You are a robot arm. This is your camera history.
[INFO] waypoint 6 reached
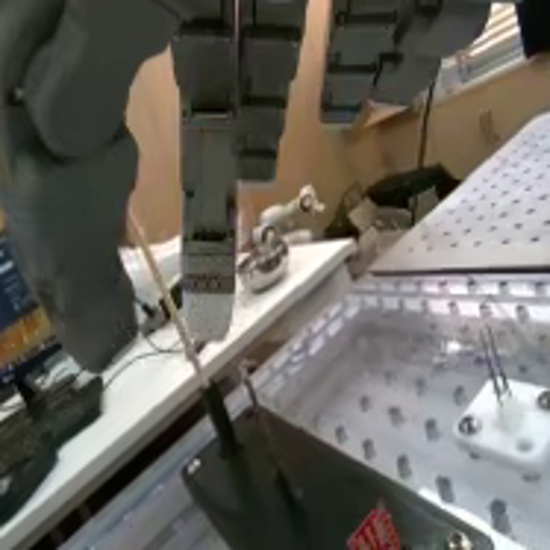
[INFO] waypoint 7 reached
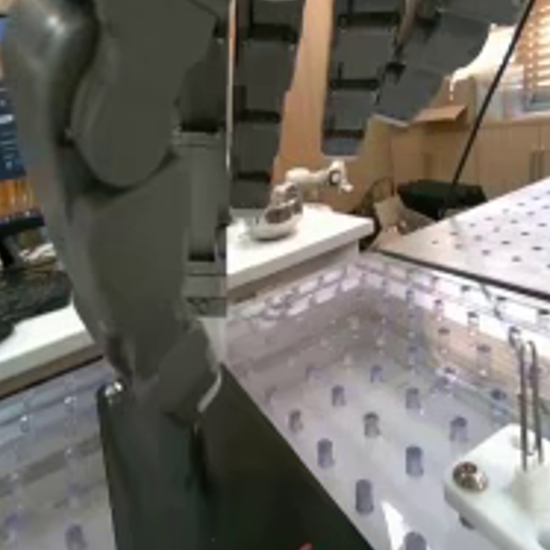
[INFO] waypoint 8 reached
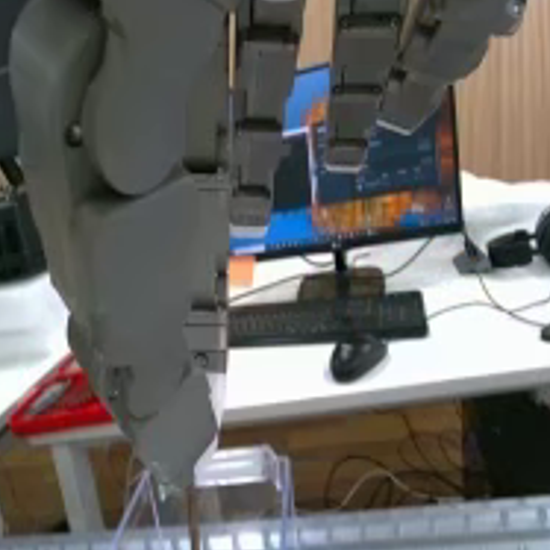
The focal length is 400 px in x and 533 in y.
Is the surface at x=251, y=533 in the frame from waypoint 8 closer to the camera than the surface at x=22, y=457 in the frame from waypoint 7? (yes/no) no
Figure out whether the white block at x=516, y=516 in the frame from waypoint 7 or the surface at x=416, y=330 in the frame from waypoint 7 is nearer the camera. the white block at x=516, y=516 in the frame from waypoint 7
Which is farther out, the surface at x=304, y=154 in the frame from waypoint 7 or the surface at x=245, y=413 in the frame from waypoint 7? the surface at x=304, y=154 in the frame from waypoint 7
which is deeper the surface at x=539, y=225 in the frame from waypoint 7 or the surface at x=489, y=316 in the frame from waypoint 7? the surface at x=539, y=225 in the frame from waypoint 7
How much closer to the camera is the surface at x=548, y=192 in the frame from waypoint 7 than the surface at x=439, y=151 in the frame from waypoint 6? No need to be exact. 2348 millimetres
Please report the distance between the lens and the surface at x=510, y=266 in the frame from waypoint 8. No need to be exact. 891 millimetres
